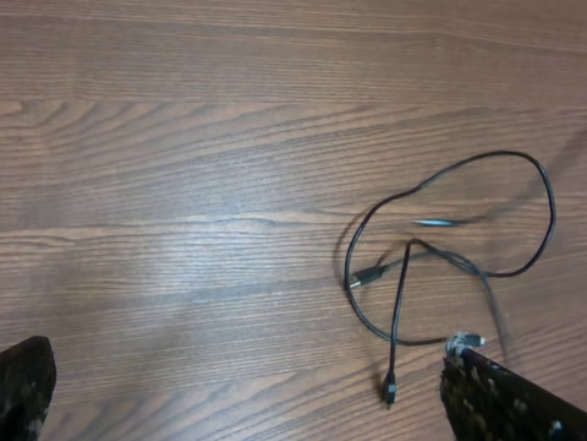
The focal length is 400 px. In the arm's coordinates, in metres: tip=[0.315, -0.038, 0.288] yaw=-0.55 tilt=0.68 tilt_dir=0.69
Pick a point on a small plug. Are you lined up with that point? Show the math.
Small plug: at (390, 386)
Spot straight below the gripper: (173, 309)
Gap right in the image ≈ 0.227 m
Gap up in the image ≈ -0.080 m
Image right, in the arm's axes = (cos(yaw), sin(yaw)) = (cos(-0.55), sin(-0.55)) = (0.853, -0.523)
Image up, in the arm's axes = (-sin(yaw), cos(yaw)) = (0.523, 0.853)
Move = gap right × image right + gap up × image up = 0.227 × (0.853, -0.523) + (-0.080) × (0.523, 0.853) = (0.152, -0.187) m
New position = tip + move = (0.315, -0.038) + (0.152, -0.187) = (0.467, -0.225) m
Distance to move = √(0.152² + (-0.187)²) = 0.241 m
Lined up (within 0.02 m)? 0.241 ≥ 0.02, so no
